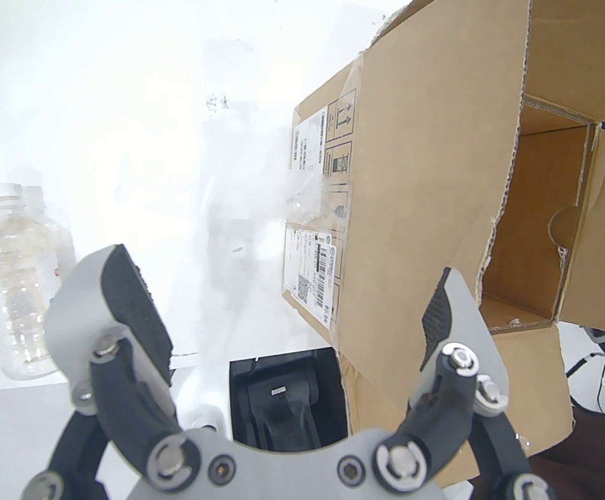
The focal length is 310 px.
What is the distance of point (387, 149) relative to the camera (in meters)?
0.187

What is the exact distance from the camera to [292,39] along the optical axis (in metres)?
0.352

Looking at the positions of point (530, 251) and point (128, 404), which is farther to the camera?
point (530, 251)

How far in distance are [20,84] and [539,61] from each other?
1.494 ft

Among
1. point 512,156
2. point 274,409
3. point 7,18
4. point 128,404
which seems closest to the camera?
point 128,404

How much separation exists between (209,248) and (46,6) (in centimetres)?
28.6

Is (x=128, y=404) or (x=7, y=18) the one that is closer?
(x=128, y=404)

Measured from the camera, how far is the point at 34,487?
59 mm

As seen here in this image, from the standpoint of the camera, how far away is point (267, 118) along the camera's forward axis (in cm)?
35.7

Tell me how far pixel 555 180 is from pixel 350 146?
295 millimetres

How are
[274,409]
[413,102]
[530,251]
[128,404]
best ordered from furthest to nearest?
1. [274,409]
2. [530,251]
3. [413,102]
4. [128,404]

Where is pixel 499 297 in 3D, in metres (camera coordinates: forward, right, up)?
(0.419, 0.270, -0.064)

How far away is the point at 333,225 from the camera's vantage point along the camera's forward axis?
9.96 inches

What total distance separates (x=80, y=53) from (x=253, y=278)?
29.7 cm

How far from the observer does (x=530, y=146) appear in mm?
386

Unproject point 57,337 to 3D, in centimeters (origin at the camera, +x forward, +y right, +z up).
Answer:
(8.3, -7.2, -2.6)

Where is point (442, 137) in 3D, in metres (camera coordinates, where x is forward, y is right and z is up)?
(0.149, 0.068, 0.055)

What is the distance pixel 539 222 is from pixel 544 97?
154 mm

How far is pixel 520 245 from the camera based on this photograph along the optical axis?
15.49 inches

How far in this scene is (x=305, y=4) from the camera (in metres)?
0.350

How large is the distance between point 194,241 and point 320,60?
266 mm

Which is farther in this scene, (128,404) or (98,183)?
(98,183)

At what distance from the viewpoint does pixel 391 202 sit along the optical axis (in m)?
0.183
